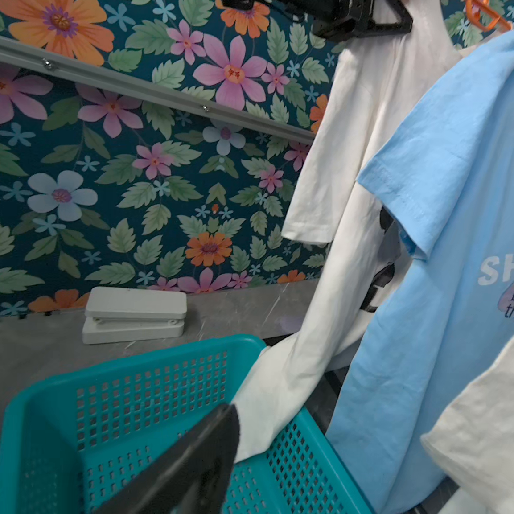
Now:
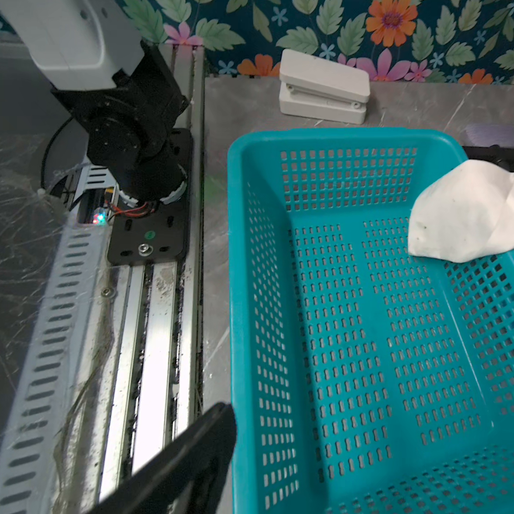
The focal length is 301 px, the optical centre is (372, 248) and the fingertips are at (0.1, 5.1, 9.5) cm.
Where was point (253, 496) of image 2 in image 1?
out of view
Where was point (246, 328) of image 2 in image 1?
out of view
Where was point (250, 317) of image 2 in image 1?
out of view
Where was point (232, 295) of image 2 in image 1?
out of view
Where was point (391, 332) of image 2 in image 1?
out of view
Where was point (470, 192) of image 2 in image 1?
[266, 378]
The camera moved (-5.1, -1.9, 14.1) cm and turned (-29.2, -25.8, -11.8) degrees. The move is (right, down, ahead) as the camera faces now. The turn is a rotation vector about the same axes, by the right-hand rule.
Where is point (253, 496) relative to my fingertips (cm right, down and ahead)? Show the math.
Match in image 1: out of view, so can't triangulate
Depth: about 16.9 cm
Right of the camera: about -6.8 cm
Down from the camera: about 13.1 cm
Offset = (right, down, depth) - fingertips = (-6.8, 13.1, 16.9) - (0.1, 5.1, 9.5) = (-6.9, 8.0, 7.4) cm
Is that point where the fingertips would close? no
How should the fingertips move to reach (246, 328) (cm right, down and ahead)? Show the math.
Match in image 1: out of view, so can't triangulate
Depth: about 21.2 cm
Right of the camera: about -9.0 cm
Down from the camera: about 5.3 cm
Offset = (right, down, depth) - fingertips = (-9.0, 5.3, 21.2) - (0.1, 5.1, 9.5) = (-9.1, 0.2, 11.7) cm
Is that point where the fingertips would close? no
